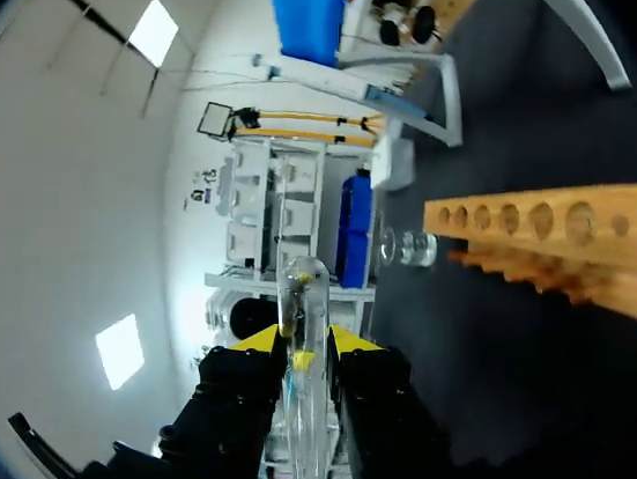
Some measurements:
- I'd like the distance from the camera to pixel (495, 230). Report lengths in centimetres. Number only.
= 13.7
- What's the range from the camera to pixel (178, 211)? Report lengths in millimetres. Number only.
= 2317
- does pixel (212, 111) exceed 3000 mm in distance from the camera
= No
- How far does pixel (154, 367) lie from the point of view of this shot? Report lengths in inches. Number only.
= 82.3
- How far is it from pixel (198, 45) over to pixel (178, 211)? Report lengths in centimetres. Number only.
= 223.4
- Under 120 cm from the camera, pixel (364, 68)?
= No
